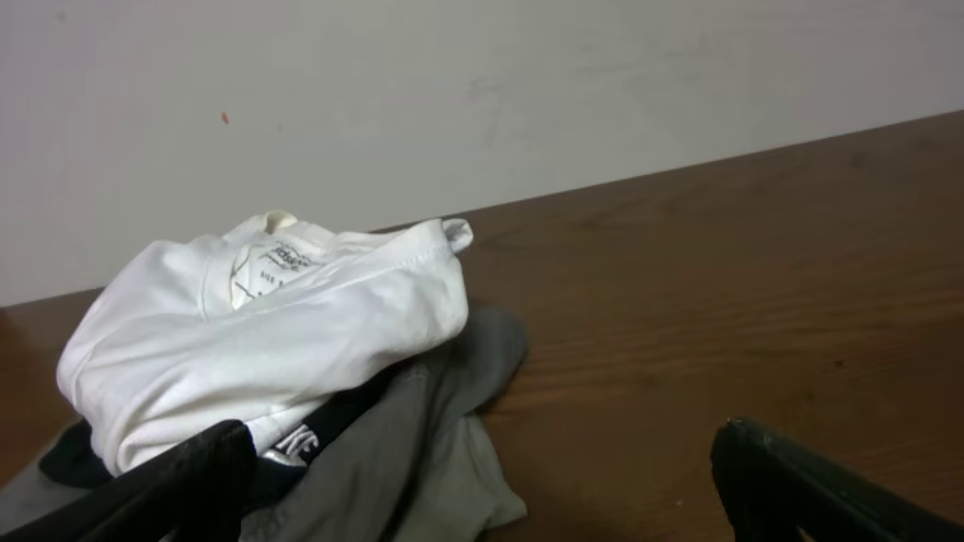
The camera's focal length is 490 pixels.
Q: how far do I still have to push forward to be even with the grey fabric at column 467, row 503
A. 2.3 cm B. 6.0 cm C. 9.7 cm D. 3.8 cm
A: C
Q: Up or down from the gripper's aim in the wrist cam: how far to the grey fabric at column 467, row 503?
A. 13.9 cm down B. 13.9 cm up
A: A
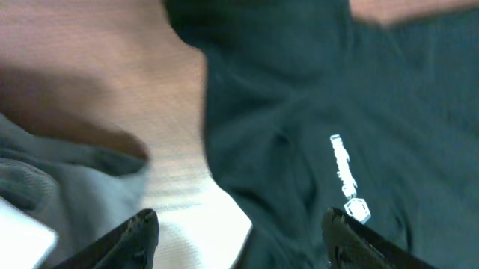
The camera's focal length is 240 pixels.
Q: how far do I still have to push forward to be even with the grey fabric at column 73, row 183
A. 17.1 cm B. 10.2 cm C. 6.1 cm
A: C
